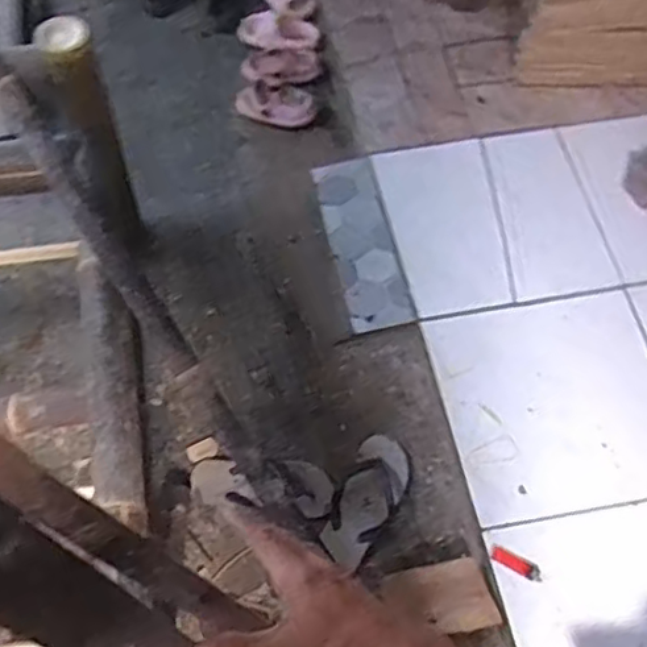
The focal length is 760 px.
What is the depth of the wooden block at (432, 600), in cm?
123.0
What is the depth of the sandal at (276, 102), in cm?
160.4
